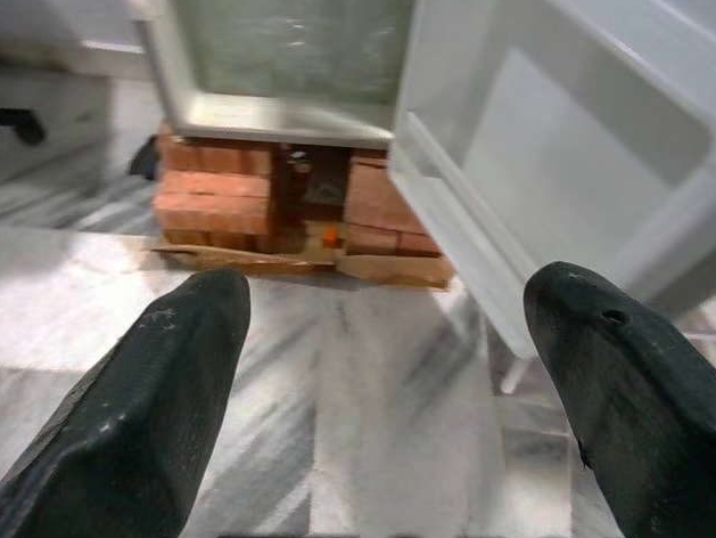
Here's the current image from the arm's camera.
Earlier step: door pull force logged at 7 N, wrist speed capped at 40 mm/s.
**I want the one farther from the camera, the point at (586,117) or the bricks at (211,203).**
bricks at (211,203)

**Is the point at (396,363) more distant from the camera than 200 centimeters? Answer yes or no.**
no

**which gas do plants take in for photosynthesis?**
Carbon dioxide

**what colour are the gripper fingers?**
The gripper fingers are black.

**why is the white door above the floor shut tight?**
It isn't shut, the white door is swung open.

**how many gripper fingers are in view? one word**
Two

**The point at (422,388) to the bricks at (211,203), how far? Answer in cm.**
51.3

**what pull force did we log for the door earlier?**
7 N

